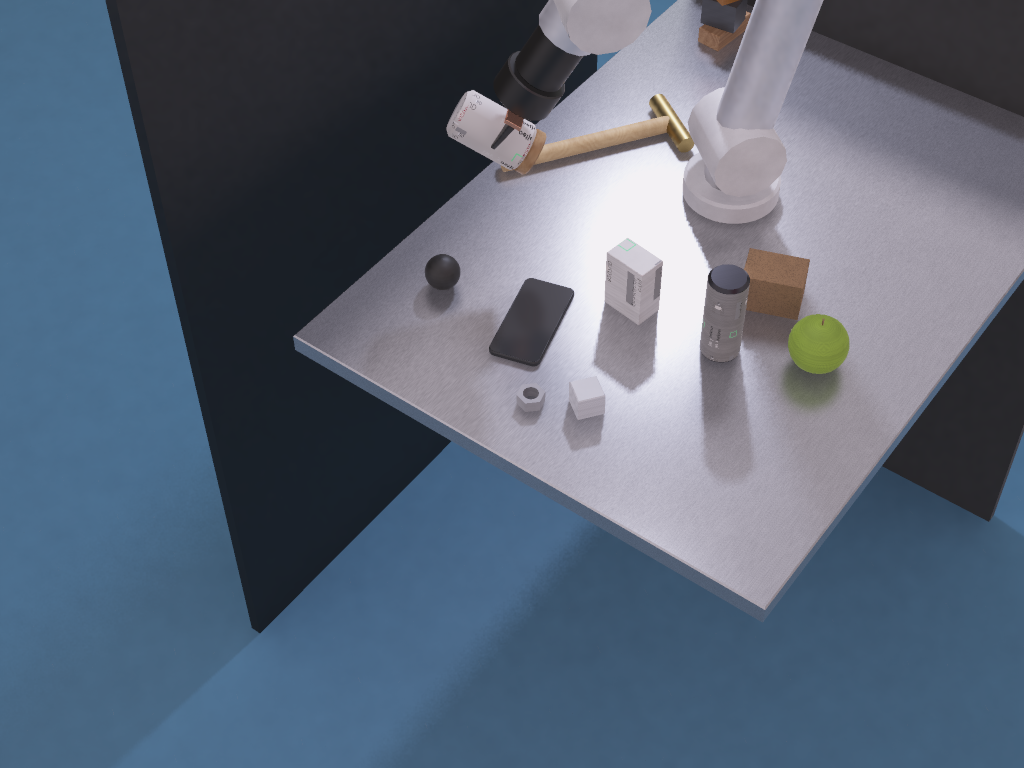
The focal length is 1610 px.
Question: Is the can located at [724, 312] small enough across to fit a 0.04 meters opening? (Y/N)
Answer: N

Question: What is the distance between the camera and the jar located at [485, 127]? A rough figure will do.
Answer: That's 2.1 meters.

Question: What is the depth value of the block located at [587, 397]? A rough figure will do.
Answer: Looks like 2.0 meters.

